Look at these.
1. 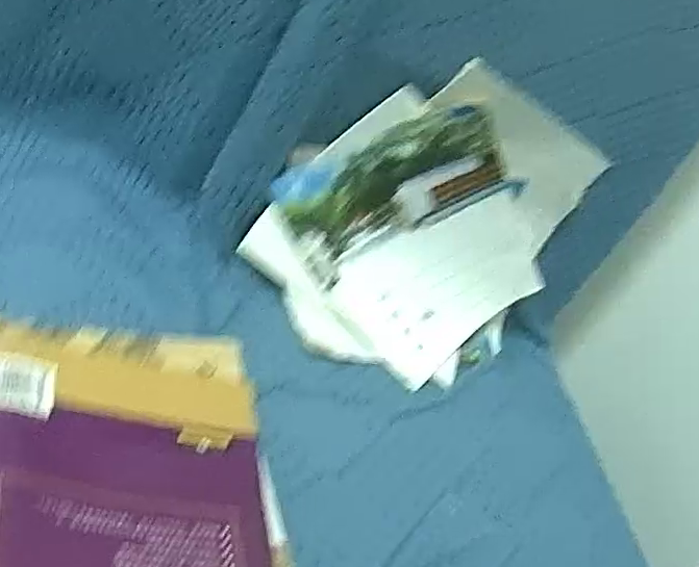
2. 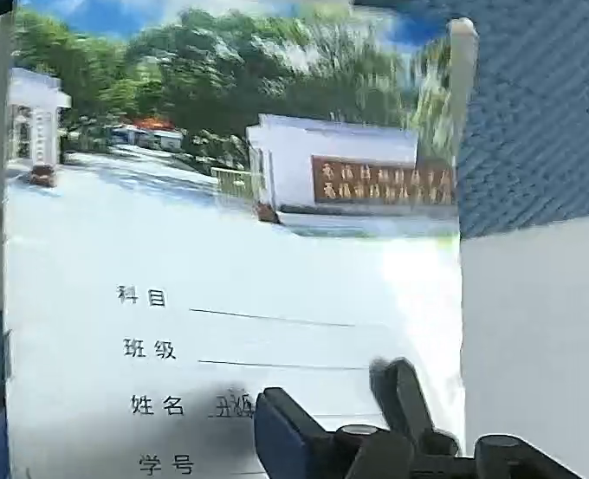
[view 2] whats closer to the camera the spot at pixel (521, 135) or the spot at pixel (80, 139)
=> The spot at pixel (80, 139) is closer to the camera.
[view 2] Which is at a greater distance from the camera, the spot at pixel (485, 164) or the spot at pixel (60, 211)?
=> The spot at pixel (485, 164) is deeper.
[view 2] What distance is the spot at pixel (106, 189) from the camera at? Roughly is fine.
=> Roughly 188 millimetres from the viewpoint.
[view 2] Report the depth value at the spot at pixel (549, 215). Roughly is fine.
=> Around 429 millimetres.
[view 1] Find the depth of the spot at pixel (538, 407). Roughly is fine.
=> Its depth is about 678 millimetres.
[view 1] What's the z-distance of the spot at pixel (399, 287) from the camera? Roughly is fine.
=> Depth: 631 millimetres.
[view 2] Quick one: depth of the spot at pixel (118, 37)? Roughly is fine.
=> About 204 millimetres from the camera.
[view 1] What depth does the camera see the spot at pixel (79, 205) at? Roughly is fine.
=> Roughly 548 millimetres.
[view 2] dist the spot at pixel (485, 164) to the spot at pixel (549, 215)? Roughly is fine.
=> 87 millimetres
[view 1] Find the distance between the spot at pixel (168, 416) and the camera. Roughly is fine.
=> The depth is 426 millimetres.
